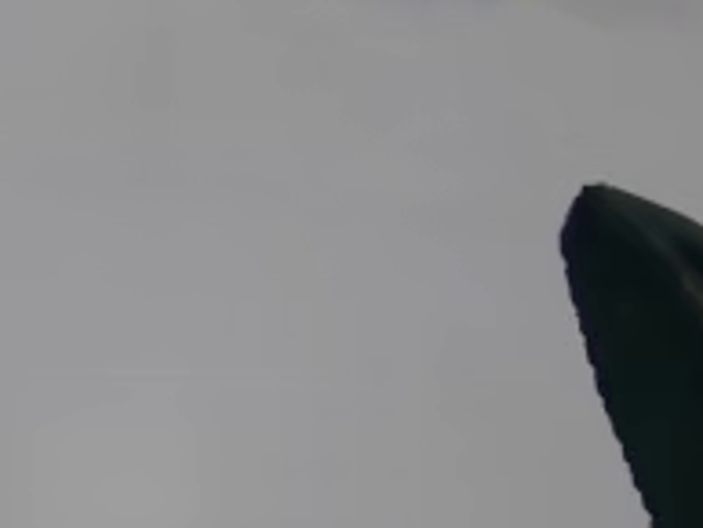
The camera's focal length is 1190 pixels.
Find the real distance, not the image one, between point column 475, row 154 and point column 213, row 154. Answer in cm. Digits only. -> 8.6
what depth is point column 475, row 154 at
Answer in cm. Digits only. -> 39.9
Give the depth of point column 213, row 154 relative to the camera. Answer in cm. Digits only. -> 36.4
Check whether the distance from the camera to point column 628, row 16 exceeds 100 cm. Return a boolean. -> False
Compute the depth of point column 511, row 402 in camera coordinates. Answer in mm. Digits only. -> 319
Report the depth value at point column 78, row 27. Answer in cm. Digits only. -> 39.7
